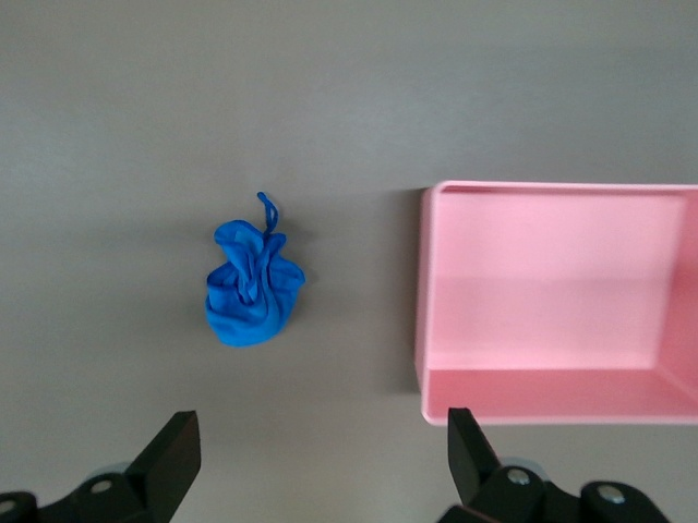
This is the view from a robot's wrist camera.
camera to the spot at pixel (x=354, y=137) distance pls -> 46 centimetres
Find the distance between the spot at pixel (x=380, y=201) and the camera. -> 47 centimetres
What's the depth of the spot at pixel (x=300, y=288) in this frame? -> 49 centimetres
Need to know the nearer one: the spot at pixel (x=683, y=256) or the spot at pixel (x=182, y=426). -> the spot at pixel (x=182, y=426)
How far away does the spot at pixel (x=143, y=385) sit from the point where this was shot? -> 52 centimetres
How far from the camera would you say the spot at pixel (x=489, y=146) is? -> 46 centimetres
